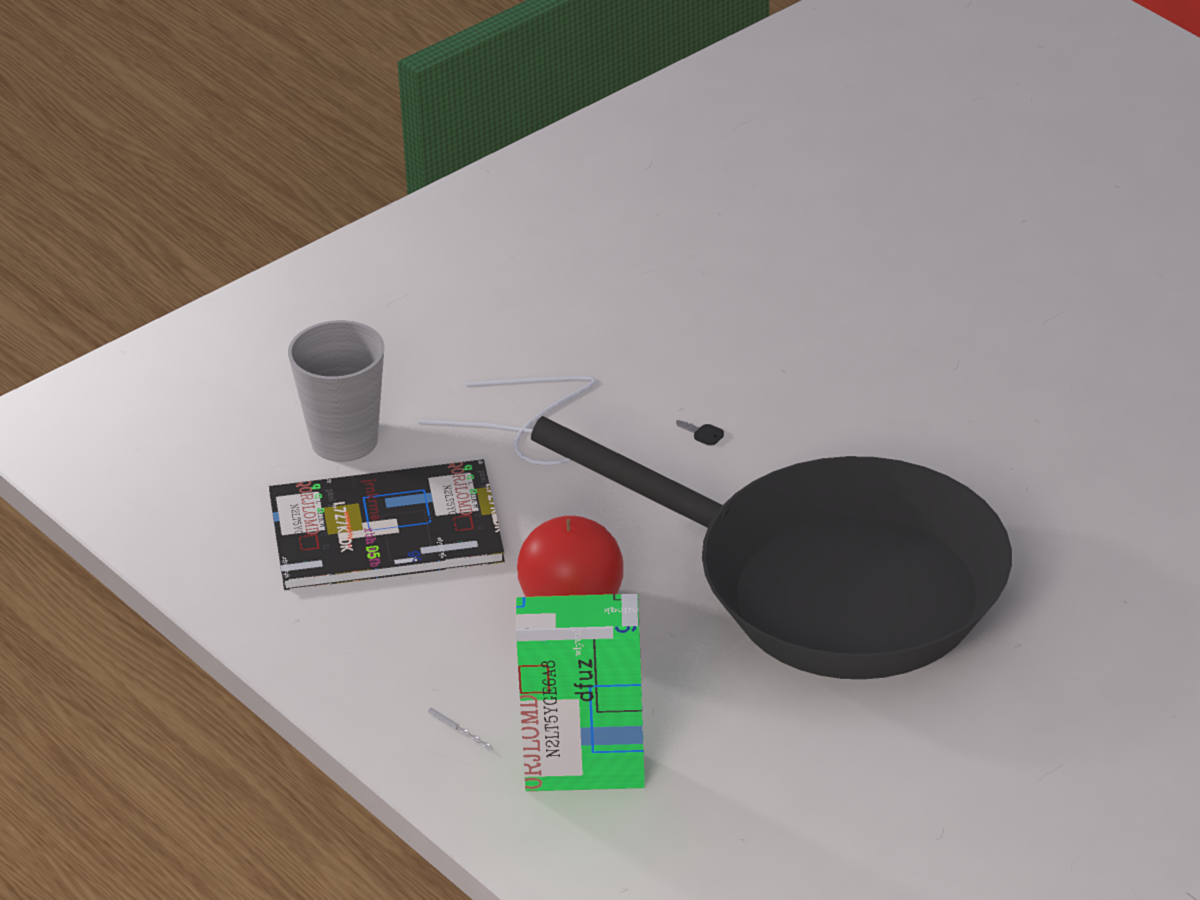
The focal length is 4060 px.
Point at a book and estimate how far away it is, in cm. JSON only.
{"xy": [385, 524], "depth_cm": 324.2}
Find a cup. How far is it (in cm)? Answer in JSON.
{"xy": [339, 386], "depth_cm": 326.1}
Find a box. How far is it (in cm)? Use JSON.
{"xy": [580, 692], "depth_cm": 294.9}
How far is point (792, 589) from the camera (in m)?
3.174
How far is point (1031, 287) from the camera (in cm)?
347.9
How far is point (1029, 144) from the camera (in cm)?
364.6
